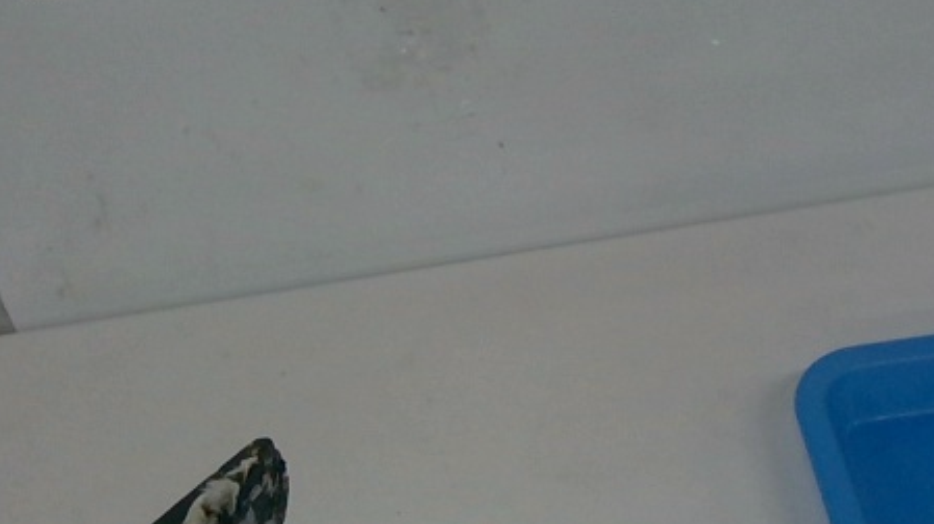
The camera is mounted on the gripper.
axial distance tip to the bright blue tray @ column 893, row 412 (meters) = 0.239
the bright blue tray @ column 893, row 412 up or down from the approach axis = down
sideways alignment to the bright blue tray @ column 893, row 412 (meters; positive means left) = -0.150
